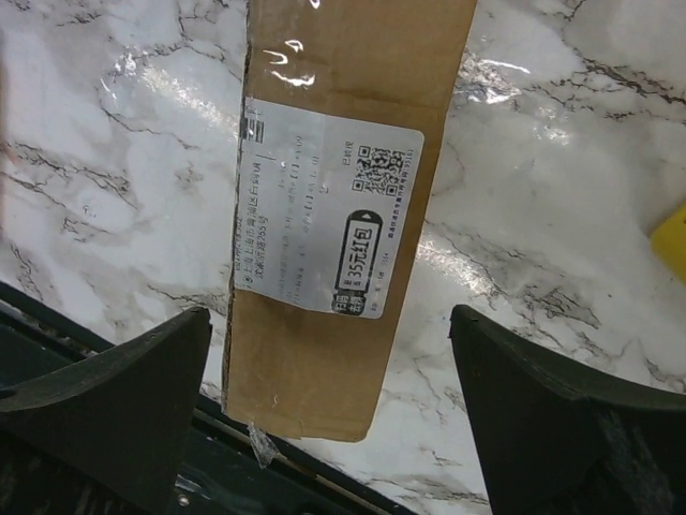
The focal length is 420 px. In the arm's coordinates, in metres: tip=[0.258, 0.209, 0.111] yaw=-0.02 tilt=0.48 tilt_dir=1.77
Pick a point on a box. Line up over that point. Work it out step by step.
Box: at (351, 77)
Spot straight below the gripper: (335, 290)
Error right in the image ≈ 0.006 m
Error up in the image ≈ 0.077 m
Image right, in the arm's axes = (cos(yaw), sin(yaw)) = (cos(-0.02), sin(-0.02)) = (1.000, -0.020)
Image up, in the arm's axes = (-sin(yaw), cos(yaw)) = (0.020, 1.000)
Move = error right × image right + error up × image up = 0.006 × (1.000, -0.020) + 0.077 × (0.020, 1.000) = (0.008, 0.077) m
Goal = tip + move = (0.258, 0.209) + (0.008, 0.077) = (0.266, 0.286) m
Distance to move = √(0.008² + 0.077²) = 0.077 m
Lined up before the move (within 0.02 m)? 0.077 ≥ 0.02, so no
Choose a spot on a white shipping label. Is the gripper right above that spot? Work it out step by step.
White shipping label: at (325, 188)
Spot straight below the gripper: (335, 290)
Error right in the image ≈ -0.003 m
Error up in the image ≈ 0.042 m
Image right, in the arm's axes = (cos(yaw), sin(yaw)) = (cos(-0.02), sin(-0.02)) = (1.000, -0.020)
Image up, in the arm's axes = (-sin(yaw), cos(yaw)) = (0.020, 1.000)
Move = error right × image right + error up × image up = -0.003 × (1.000, -0.020) + 0.042 × (0.020, 1.000) = (-0.002, 0.042) m
Goal = tip + move = (0.258, 0.209) + (-0.002, 0.042) = (0.256, 0.251) m
Distance to move = √((-0.002)² + 0.042²) = 0.042 m
Lined up (within 0.02 m)? 0.042 ≥ 0.02, so no
